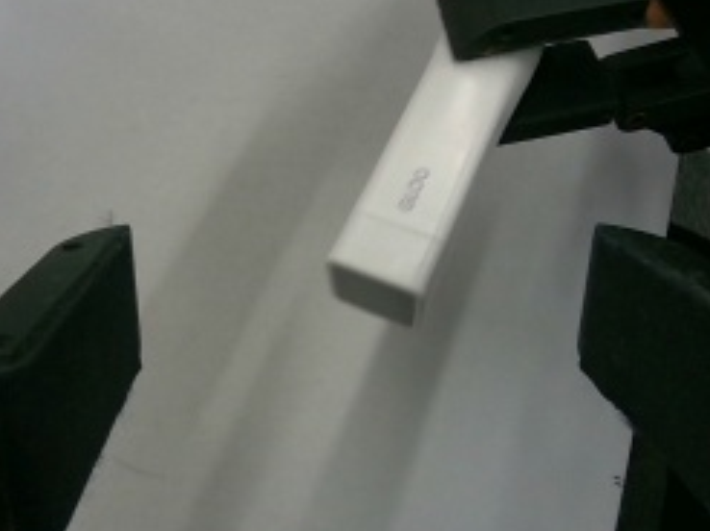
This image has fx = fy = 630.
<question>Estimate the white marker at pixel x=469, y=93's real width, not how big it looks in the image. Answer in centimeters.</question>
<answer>Roughly 1.8 centimeters</answer>
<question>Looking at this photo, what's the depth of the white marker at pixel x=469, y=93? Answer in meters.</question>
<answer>Roughly 0.133 meters</answer>
